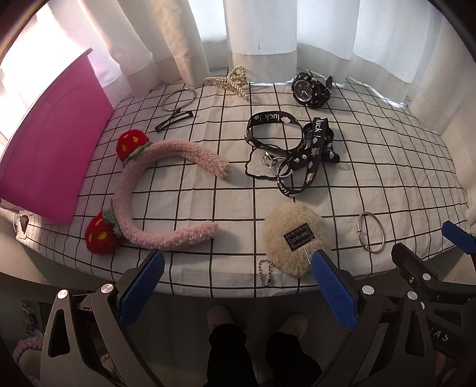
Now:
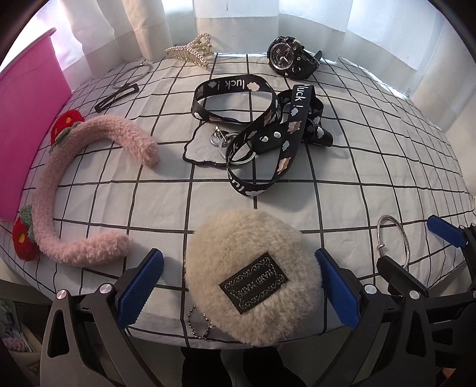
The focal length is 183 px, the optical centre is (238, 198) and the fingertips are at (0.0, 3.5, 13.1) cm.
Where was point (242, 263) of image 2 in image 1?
[295, 227]
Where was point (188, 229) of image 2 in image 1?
[256, 218]
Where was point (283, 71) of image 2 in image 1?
[304, 102]
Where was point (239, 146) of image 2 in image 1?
[282, 166]
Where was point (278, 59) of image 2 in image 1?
[300, 92]
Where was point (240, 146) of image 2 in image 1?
[283, 166]
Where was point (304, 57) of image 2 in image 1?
[320, 92]
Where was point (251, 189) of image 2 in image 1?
[293, 193]
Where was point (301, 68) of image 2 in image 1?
[317, 100]
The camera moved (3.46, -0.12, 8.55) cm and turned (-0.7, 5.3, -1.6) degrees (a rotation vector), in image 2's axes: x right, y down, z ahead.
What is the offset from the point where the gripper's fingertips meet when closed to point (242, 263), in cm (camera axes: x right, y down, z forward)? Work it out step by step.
Match in image 1: (295, 227)
Lens distortion: small
With the camera's turn undone = (295, 227) rotated by (0.7, -5.3, 1.6) degrees = (276, 225)
Disparity in y = 225 - 263 = -38 px
Pixels from centre = 225 - 198 = 27 px
Depth = (focal length × move down - pixels from centre × move ahead) / disparity = (183 × (-0.12) - 27 × 8.55) / (-38) = (-21.96 - 230.85) / (-38) = -252.81 / (-38) = 6.7 cm
Right of the camera = (x - centre x) × depth / focal length = (242 - 238) × 6.7 / 183 = 0.1 cm
Down from the camera = (y - centre y) × depth / focal length = (263 - 198) × 6.7 / 183 = 2.4 cm
Offset = (right, down, depth) - fingertips = (0.1, 2.4, 6.7) - (0.0, 3.5, 13.1) = (0.1, -1.1, -6.4) cm
Between the fingers? no
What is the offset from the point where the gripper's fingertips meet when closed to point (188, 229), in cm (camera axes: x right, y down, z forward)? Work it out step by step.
Match in image 1: (256, 218)
Lens distortion: small
With the camera's turn undone = (256, 218) rotated by (0.7, -5.3, 1.6) degrees = (238, 216)
Disparity in x = 238 - 188 = 50 px
Pixels from centre = 238 - 238 = 0 px
Depth = (focal length × move right - pixels from centre × move ahead) / disparity = (183 × 3.46 - 0 × 8.55) / 50 = (633.18 - 0) / 50 = 633.18 / 50 = 12.7 cm
Right of the camera = (x - centre x) × depth / focal length = (188 - 238) × 12.7 / 183 = -3.5 cm
Down from the camera = (y - centre y) × depth / focal length = (229 - 198) × 12.7 / 183 = 2.2 cm
Offset = (right, down, depth) - fingertips = (-3.5, 2.2, 12.7) - (0.0, 3.5, 13.1) = (-3.5, -1.3, -0.4) cm
Between the fingers? maybe
